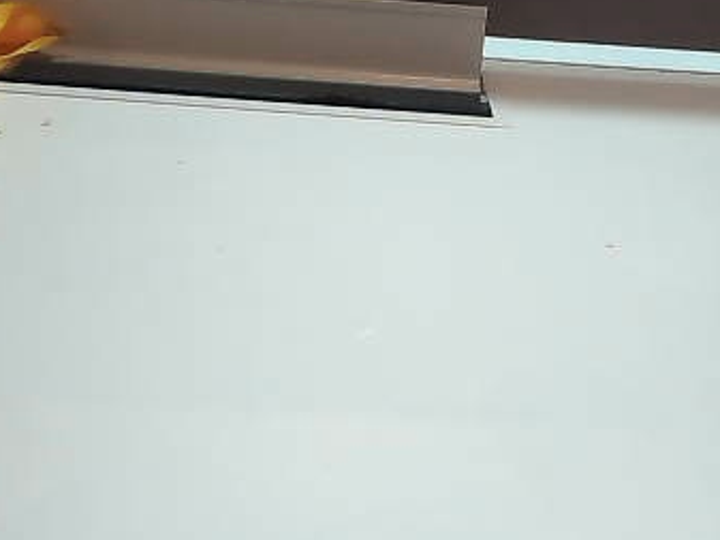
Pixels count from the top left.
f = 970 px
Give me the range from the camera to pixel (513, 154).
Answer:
About 61.2 centimetres.
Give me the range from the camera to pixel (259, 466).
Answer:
About 35.1 centimetres.
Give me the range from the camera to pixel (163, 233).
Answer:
About 49.8 centimetres.
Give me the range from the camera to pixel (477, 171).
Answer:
About 58.9 centimetres.
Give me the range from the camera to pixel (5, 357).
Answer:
About 40.0 centimetres.
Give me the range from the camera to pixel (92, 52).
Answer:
About 73.4 centimetres.
